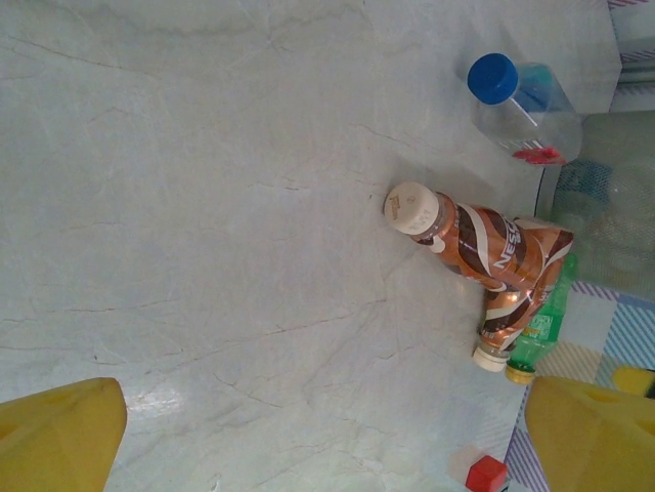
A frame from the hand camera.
Question: Looking at a see-through print of this image from behind, is the blue-capped bottle located at (526, 115) to the left or right of the white cap located at (410, 204)?
Answer: Left.

Question: If the photo is rotated 90 degrees clockwise, which ends up farther left: the white cap located at (410, 204) or the blue cap located at (492, 81)?
Answer: The white cap.

Question: If the photo were a map with north at the top, would the blue-capped bottle located at (526, 115) be north of the white cap located at (410, 204)?
Answer: Yes.

Question: If a person described the blue-capped bottle located at (526, 115) as being to the left of the white cap located at (410, 204) here, did they make an error?
Answer: Yes.

Question: If you had to point to where the blue cap located at (492, 81) is, would you point left or right of centre?
Answer: Right.

